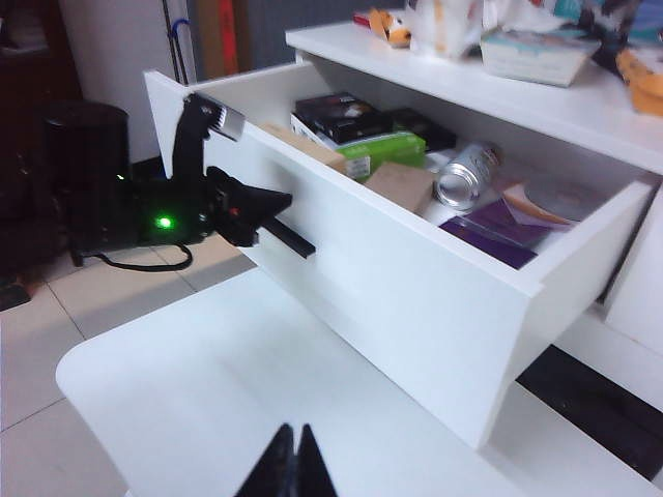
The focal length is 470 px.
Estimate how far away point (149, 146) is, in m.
2.45
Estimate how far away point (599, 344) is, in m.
0.57
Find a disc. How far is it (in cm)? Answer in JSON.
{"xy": [572, 201], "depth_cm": 59.4}
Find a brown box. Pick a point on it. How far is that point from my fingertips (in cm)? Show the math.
Where the fingertips would meet: at (293, 430), depth ≈ 9.6 cm
Brown box: at (406, 185), depth ≈ 65.2 cm
Forward = object depth - fingertip depth = 65.2 - 9.6 = 55.6 cm
Right of the fingertips ≈ 10.5 cm
Down from the fingertips ≈ -12.2 cm
Distance = √(forward² + right² + down²) = √(55.6² + 10.5² + (-12.2)²) = 57.9 cm
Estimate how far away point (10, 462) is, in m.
1.29
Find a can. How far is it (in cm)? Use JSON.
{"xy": [466, 176], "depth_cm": 62.3}
